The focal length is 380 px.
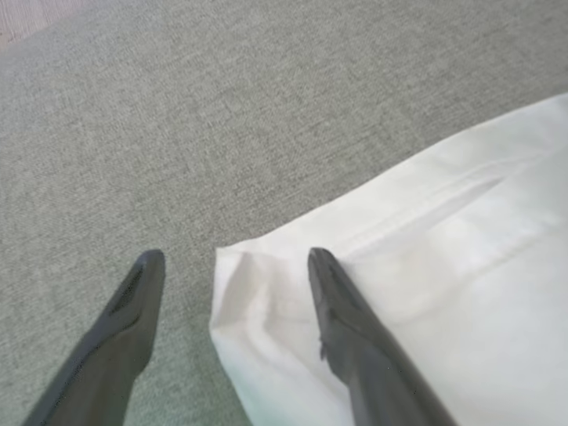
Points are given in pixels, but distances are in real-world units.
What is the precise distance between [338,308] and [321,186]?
0.046 metres

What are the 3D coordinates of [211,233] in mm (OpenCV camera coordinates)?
(-22, 6, 116)

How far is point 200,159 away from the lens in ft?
0.417

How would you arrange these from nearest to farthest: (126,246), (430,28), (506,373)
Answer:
(506,373)
(126,246)
(430,28)

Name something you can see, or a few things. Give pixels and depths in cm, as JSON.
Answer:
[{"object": "garment", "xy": [517, 308], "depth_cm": 10.0}]

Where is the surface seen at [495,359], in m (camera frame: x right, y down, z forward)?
(0.050, 0.035, 0.095)

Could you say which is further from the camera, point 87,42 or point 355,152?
point 87,42

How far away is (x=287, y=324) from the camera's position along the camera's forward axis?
0.329 ft

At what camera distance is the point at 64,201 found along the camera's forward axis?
126 mm

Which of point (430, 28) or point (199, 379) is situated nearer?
point (199, 379)

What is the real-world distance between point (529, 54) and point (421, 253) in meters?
0.077

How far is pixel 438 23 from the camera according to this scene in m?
0.140

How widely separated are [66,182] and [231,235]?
6.6cm

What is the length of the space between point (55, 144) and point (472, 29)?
6.05 inches

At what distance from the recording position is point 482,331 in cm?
9.8

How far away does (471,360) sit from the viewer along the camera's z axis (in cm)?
9.6

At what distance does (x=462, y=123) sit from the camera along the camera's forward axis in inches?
4.86

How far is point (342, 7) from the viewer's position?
0.148 metres
